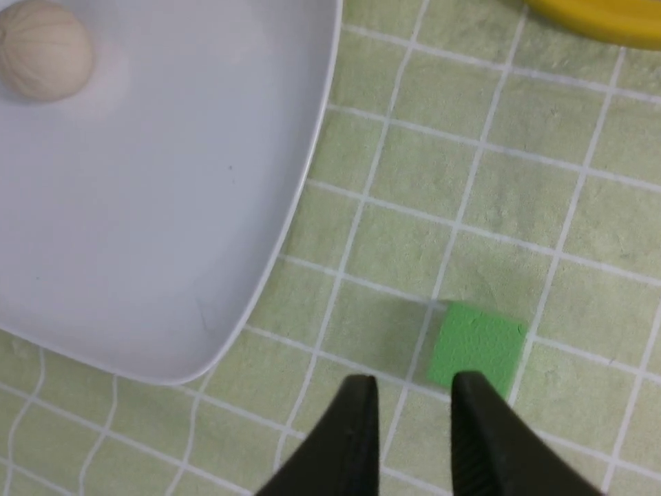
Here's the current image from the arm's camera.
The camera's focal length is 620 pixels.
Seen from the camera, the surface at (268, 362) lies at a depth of 32 cm.
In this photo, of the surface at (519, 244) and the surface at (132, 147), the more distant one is the surface at (132, 147).
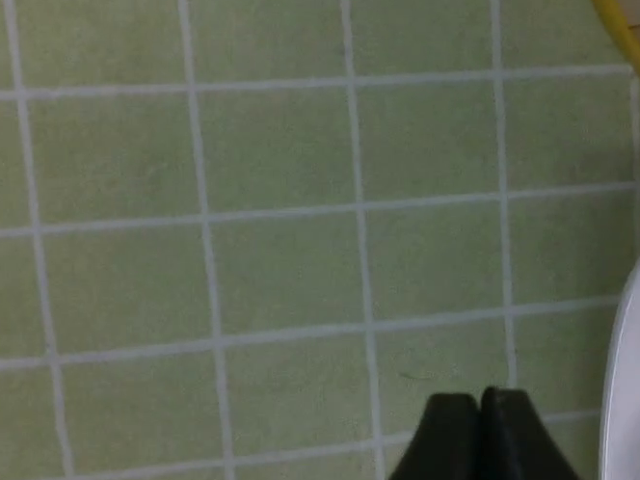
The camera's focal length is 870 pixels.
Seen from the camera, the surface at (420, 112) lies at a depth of 28 cm.
